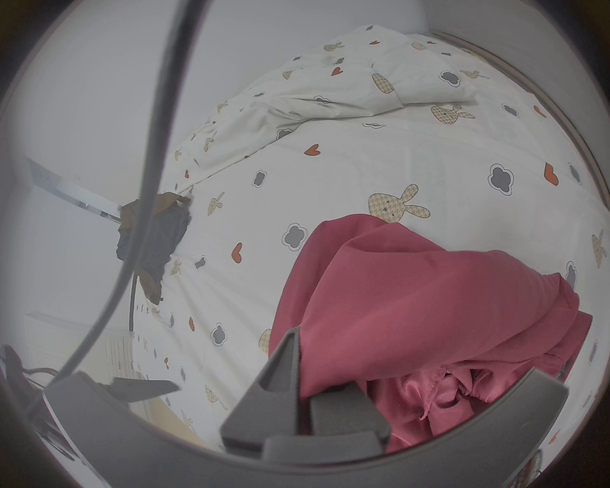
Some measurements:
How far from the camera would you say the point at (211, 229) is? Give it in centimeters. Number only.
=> 41.8
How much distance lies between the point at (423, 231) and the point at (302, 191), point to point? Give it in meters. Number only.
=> 0.210
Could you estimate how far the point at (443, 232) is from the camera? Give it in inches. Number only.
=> 6.7
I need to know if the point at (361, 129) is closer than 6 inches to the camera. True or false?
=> False.
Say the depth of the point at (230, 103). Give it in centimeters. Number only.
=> 60.0
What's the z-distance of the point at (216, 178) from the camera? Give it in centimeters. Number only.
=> 50.4
